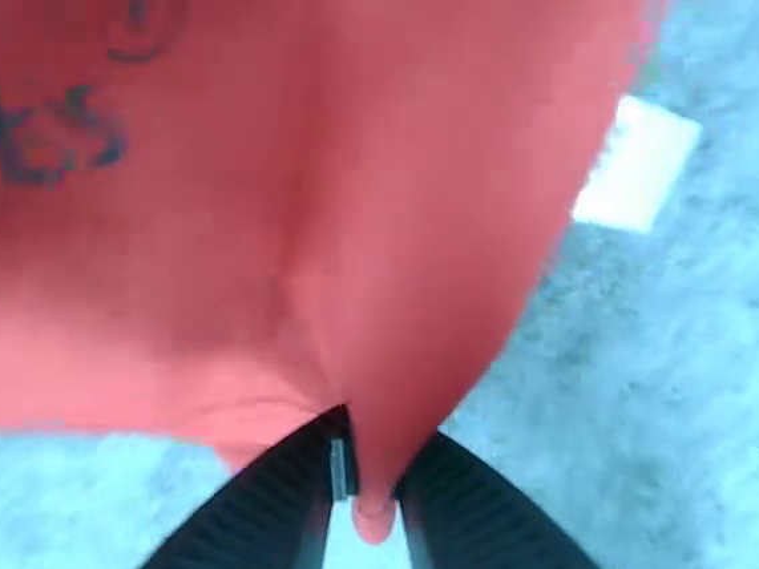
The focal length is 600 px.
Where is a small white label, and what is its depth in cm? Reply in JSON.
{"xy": [649, 145], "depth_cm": 12.5}
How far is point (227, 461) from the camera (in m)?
0.153
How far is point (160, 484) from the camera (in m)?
0.158
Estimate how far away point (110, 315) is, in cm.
12.1
